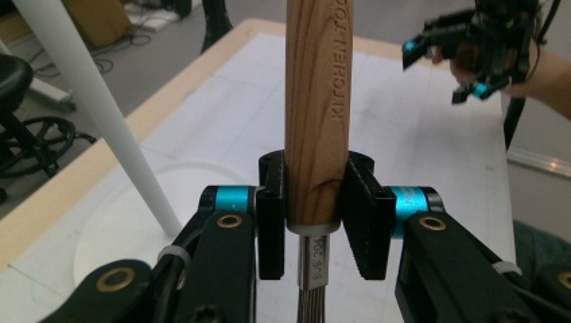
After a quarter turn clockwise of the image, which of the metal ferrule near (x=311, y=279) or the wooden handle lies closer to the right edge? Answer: The wooden handle
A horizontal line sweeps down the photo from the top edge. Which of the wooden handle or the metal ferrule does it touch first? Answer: The wooden handle
